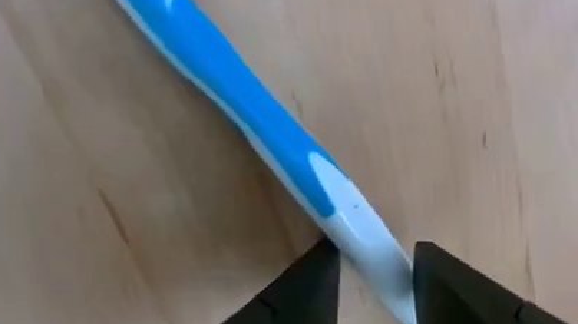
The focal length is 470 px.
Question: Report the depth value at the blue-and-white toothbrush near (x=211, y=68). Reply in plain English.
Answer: It's 0.077 m away.

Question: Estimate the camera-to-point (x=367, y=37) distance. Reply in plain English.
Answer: It's roughly 0.087 m from the lens.

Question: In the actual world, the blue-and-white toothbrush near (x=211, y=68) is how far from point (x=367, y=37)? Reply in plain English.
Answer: 0.030 m or so.

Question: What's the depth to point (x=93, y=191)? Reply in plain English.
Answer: Depth: 0.083 m.

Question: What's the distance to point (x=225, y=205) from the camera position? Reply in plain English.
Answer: Its depth is about 0.090 m.

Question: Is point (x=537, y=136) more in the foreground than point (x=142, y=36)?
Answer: no

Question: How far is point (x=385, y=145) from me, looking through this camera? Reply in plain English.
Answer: 0.094 m.

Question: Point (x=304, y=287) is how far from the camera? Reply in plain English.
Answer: Approximately 0.077 m.

